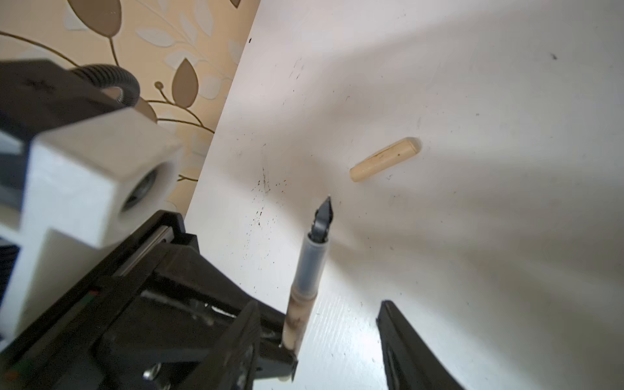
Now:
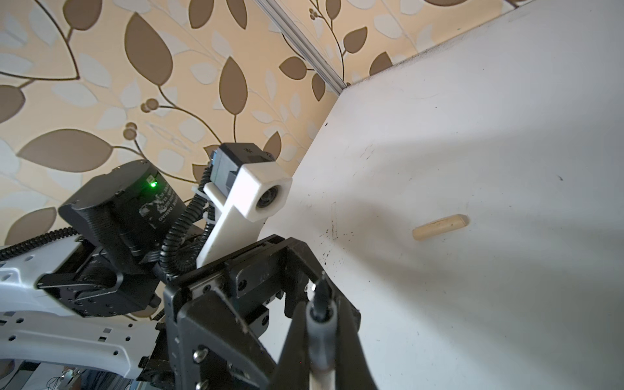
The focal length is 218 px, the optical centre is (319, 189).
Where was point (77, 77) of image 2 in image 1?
out of view
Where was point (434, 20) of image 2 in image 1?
out of view
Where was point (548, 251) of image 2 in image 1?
[530, 175]
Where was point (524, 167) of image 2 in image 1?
[499, 48]
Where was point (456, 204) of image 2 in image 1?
[404, 124]
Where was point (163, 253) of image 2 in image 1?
moved
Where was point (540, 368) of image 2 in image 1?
[513, 345]
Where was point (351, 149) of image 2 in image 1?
[278, 69]
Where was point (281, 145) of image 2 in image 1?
[197, 78]
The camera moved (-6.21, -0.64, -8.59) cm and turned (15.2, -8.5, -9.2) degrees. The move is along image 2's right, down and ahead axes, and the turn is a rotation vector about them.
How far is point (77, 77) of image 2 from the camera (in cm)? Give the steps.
Match in image 1: out of view, so can't triangulate
Depth by eye ≈ 50.3 cm
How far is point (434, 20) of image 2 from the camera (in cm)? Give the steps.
Match in image 1: out of view, so can't triangulate
Depth by eye ≈ 46.4 cm
